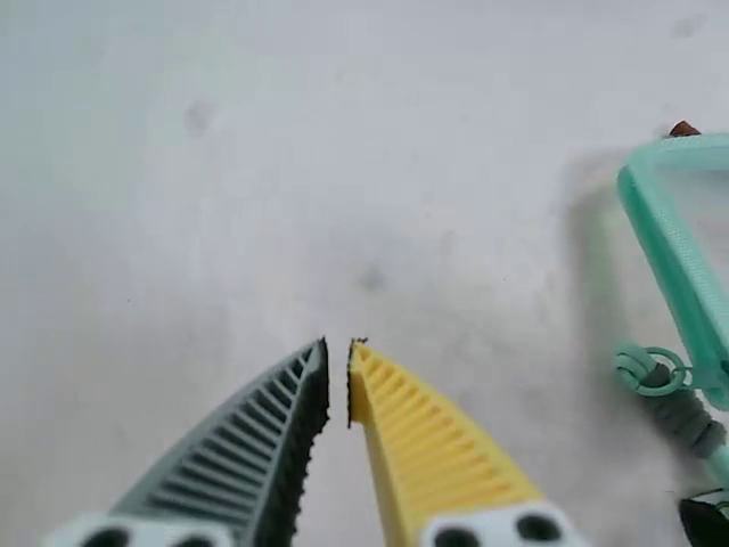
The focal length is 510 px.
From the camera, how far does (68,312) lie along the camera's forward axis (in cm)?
23.1

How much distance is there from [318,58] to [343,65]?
15mm

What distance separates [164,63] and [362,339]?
189mm

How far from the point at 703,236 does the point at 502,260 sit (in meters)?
0.096

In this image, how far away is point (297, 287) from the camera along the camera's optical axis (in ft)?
0.768

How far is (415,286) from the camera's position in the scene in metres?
0.234

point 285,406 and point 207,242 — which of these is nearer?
point 285,406

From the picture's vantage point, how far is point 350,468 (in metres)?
0.205

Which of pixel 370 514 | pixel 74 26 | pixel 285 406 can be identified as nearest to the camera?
pixel 285 406

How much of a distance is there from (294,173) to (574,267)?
141 mm

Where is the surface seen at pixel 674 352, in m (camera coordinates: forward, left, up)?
(0.222, -0.133, -0.034)

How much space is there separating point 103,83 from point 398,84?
0.520ft

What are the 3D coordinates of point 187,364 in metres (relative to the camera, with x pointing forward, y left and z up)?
(0.222, 0.077, -0.039)

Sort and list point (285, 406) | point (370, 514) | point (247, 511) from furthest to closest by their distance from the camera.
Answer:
point (370, 514)
point (285, 406)
point (247, 511)

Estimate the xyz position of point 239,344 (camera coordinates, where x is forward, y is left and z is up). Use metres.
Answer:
(0.224, 0.055, -0.031)

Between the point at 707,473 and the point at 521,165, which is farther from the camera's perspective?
the point at 521,165

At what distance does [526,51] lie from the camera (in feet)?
0.934

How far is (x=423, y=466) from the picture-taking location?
0.300 ft

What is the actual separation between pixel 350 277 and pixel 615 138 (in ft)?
0.508

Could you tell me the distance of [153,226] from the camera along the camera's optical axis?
0.247m

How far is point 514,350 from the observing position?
0.222 m

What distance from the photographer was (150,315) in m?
0.230

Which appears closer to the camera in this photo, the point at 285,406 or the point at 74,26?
the point at 285,406
